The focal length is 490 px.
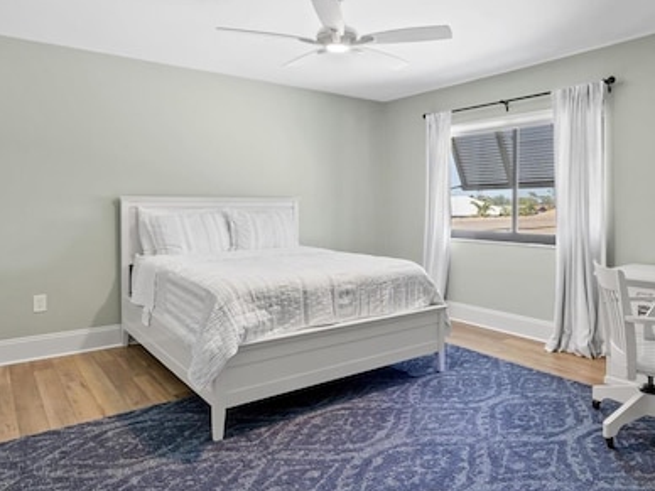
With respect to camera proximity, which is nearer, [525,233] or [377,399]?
[377,399]

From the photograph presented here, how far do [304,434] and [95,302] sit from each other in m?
2.44

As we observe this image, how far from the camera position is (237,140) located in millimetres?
4803

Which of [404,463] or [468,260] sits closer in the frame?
[404,463]

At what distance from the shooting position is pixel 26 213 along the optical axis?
3999 mm

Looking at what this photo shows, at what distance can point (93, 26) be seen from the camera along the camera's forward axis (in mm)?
3525

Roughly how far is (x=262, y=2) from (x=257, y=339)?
1973 mm

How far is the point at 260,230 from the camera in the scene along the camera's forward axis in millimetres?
4496

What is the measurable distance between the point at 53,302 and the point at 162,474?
2309mm

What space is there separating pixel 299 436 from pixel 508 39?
299cm

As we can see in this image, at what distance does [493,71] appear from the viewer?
4228 mm

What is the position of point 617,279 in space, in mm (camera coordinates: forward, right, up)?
(2219, 1407, -166)

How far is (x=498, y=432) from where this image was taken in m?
2.48

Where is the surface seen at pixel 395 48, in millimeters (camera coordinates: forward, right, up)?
(3743, 548, 1558)

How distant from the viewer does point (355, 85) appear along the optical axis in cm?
491

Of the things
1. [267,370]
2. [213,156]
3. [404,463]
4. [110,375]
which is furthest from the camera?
[213,156]

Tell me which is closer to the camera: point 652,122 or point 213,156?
point 652,122

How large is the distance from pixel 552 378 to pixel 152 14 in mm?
3530

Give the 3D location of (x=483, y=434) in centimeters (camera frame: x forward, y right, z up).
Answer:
(248, 81, -96)

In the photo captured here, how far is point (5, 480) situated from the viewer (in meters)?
2.38

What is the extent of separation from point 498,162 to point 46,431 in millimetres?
3886

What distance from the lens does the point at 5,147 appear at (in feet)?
12.8

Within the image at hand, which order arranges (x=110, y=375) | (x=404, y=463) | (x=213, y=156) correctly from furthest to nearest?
(x=213, y=156) > (x=110, y=375) > (x=404, y=463)
